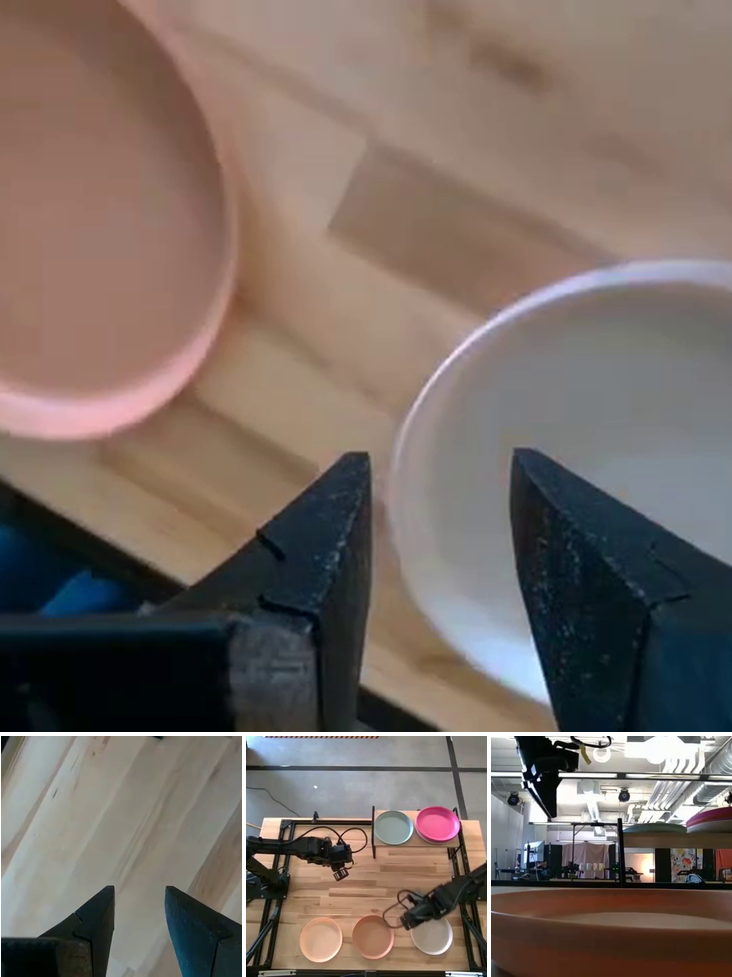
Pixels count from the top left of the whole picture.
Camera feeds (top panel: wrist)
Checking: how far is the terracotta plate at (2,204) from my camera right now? 10.5 in
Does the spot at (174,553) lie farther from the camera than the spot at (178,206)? Yes
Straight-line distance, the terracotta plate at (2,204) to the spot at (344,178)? 5.6 in
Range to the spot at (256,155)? 9.5 in
